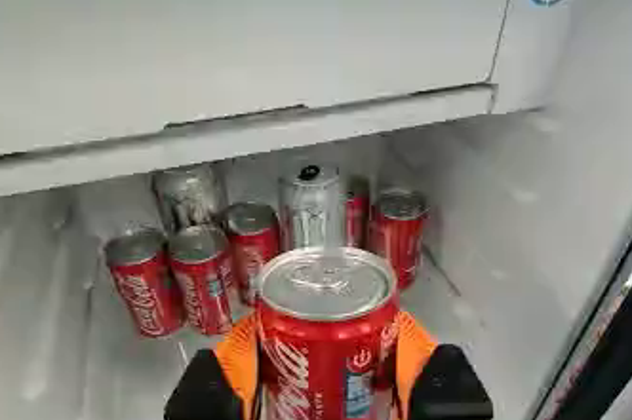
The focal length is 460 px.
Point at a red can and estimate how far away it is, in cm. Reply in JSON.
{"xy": [200, 259], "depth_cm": 41.0}
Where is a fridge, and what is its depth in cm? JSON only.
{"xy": [606, 21], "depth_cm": 25.8}
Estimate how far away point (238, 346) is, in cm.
16.8
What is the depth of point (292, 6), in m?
0.221
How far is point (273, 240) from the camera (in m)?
0.454
